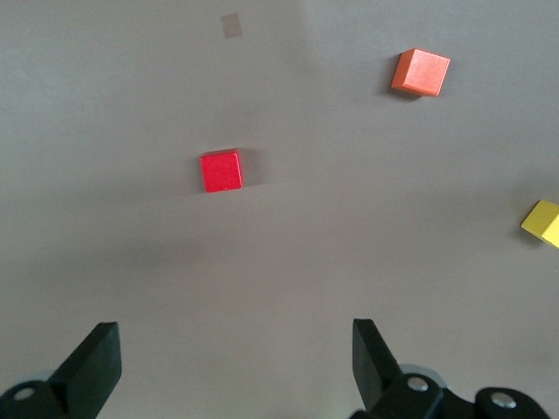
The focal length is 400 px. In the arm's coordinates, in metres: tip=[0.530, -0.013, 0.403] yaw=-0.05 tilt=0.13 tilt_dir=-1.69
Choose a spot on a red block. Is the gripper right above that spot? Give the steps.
Red block: pixel (222, 173)
Where the gripper would land: (258, 162)
Error right in the image ≈ -0.048 m
Error up in the image ≈ -0.005 m
Image right, in the arm's axes = (cos(yaw), sin(yaw)) = (cos(-0.05), sin(-0.05)) = (0.999, -0.050)
Image up, in the arm's axes = (-sin(yaw), cos(yaw)) = (0.050, 0.999)
Move = error right · image right + error up · image up = -0.048 · (0.999, -0.050) + (-0.005) · (0.050, 0.999) = (-0.048, -0.003) m
New position = tip + move = (0.530, -0.013) + (-0.048, -0.003) = (0.482, -0.016) m
Length of the move = √((-0.048)² + (-0.003)²) = 0.048 m
Lined up (within 0.02 m)? 0.048 ≥ 0.02, so no
